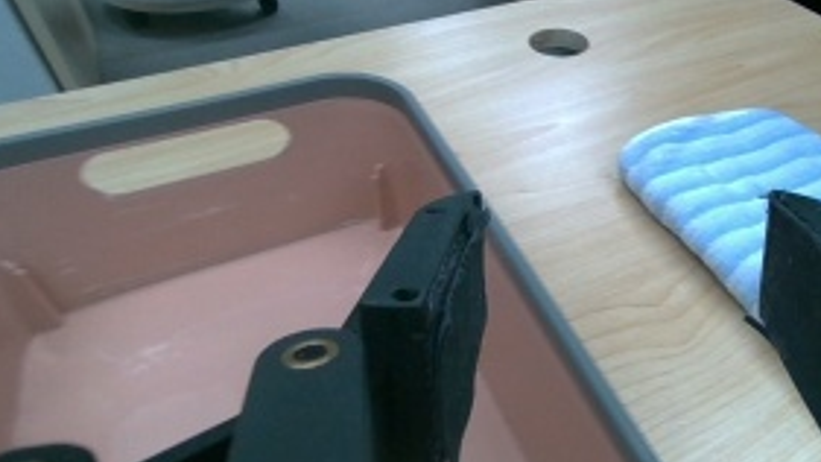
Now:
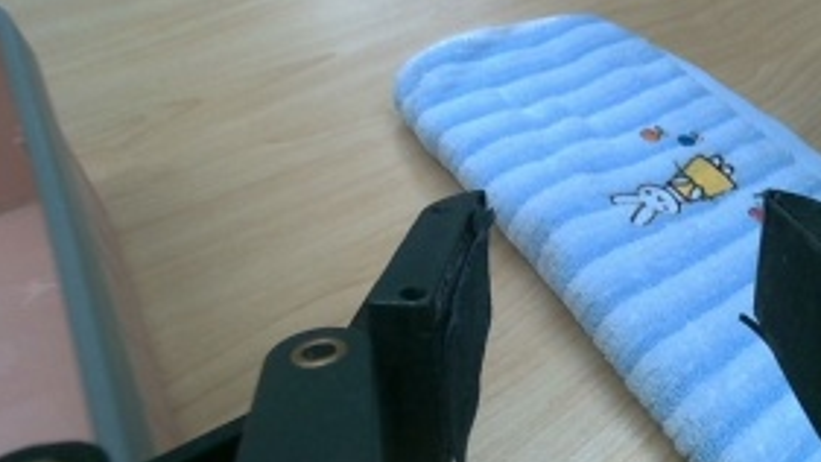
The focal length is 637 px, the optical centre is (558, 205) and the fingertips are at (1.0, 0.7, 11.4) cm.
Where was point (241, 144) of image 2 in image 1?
[498, 191]
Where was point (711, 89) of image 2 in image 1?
out of view
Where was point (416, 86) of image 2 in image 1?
[642, 158]
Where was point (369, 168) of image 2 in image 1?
[600, 220]
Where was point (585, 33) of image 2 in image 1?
[770, 125]
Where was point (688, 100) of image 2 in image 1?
out of view
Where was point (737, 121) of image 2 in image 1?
out of view
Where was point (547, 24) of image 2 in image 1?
[739, 116]
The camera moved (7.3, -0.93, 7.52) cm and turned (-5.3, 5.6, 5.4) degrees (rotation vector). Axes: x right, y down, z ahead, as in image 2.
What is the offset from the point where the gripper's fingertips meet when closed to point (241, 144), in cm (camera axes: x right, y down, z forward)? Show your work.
Same point in image 1: (498, 191)
Lens distortion: small
Corrected for the turn = (498, 191) rotated by (5.3, -5.6, -5.4) degrees = (430, 140)
Parallax in x = 430 − 241 = 189 px
Pixels from centre = 430 − 558 = -128 px
Depth = (focal length × move right − pixels from centre × move ahead) ÷ parallax = (637 × 7.3 − (-128) × 7.52) ÷ 189 = (4650.1 − (-962.56)) ÷ 189 = 5612.66 ÷ 189 = 29.7 cm
Right of the camera = (x − centre x) × depth ÷ focal length = (241 − 558) × 29.7 ÷ 637 = -14.8 cm
Down from the camera = (y − centre y) × depth ÷ focal length = (144 − 205) × 29.7 ÷ 637 = -2.8 cm
From the fingertips = (right, down, depth) − fingertips = (-14.8, -2.8, 29.7) − (1.0, 0.7, 11.4) = (-15.8, -3.5, 18.3) cm
Between the fingers? no
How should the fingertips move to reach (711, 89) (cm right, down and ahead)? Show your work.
Same point in image 1: out of view, so can't triangulate
Estimated depth ≈ 30.9 cm
Right of the camera = (x − centre x) × depth ÷ focal length = (711 − 558) × 30.9 ÷ 637 = 7.4 cm
Down from the camera = (y − centre y) × depth ÷ focal length = (89 − 205) × 30.9 ÷ 637 = -5.6 cm
From the fingertips = (right, down, depth) − fingertips = (7.4, -5.6, 30.9) − (1.0, 0.7, 11.4) = (6.4, -6.3, 19.5) cm
Between the fingers? no
